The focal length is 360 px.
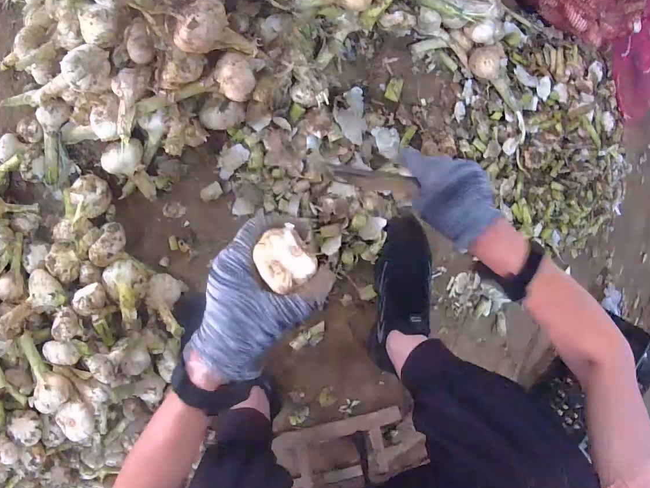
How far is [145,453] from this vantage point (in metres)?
0.247

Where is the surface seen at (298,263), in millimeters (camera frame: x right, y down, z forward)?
(-19, 14, 257)

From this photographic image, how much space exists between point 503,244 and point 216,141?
0.370 metres

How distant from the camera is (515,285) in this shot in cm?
34.1

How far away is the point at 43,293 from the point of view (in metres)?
0.357

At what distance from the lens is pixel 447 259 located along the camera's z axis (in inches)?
22.67

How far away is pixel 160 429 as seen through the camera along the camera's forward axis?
25.7 cm

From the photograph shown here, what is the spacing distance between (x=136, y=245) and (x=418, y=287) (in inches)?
16.37

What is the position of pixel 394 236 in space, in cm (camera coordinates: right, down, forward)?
(10.2, -1.1, 51.3)

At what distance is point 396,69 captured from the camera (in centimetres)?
47.5

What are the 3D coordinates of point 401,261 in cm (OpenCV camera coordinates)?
(11.2, 2.5, 51.3)

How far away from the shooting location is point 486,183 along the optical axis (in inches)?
14.25

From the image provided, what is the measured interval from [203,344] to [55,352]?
0.270 meters

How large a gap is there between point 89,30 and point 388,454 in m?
0.827

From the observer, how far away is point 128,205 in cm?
44.3

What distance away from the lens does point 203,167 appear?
0.449 meters
